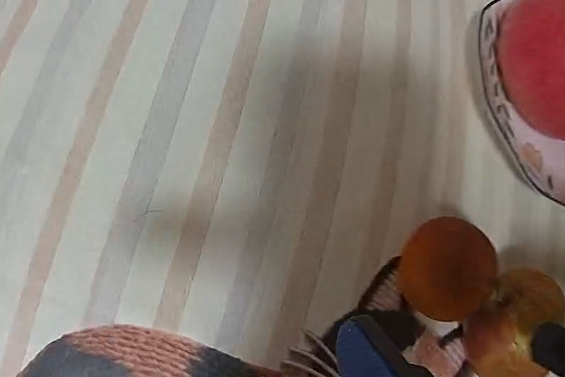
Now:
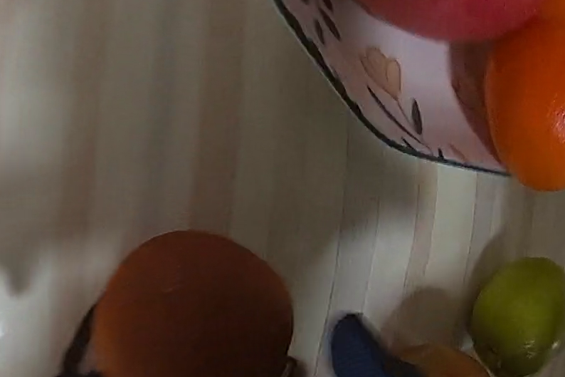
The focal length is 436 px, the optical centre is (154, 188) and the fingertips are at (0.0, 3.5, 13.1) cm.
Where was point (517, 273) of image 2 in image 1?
out of view
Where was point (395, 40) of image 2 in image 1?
[540, 140]
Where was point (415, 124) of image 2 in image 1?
[549, 186]
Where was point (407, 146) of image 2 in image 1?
[546, 193]
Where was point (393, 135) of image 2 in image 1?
[539, 189]
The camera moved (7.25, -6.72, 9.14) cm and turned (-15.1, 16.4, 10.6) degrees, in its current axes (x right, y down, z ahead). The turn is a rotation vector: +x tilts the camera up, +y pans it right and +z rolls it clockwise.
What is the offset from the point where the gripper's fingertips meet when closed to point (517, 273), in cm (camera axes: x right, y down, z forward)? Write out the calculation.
Match in image 1: out of view, so can't triangulate
Depth by eye ≈ 13.3 cm
Right of the camera ≈ 15.2 cm
Down from the camera ≈ 3.5 cm
From the fingertips = (right, down, depth) - fingertips = (15.2, 3.5, 13.3) - (0.0, 3.5, 13.1) = (15.2, 0.0, 0.2) cm
Between the fingers? no
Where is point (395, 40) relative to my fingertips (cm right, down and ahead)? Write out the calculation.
Match in image 1: (540, 140)
Lens distortion: too large to triangulate
Depth by eye ≈ 12.9 cm
Right of the camera ≈ 8.4 cm
Down from the camera ≈ -5.2 cm
From the fingertips = (right, down, depth) - fingertips = (8.4, -5.2, 12.9) - (0.0, 3.5, 13.1) = (8.4, -8.7, -0.2) cm
Between the fingers? no
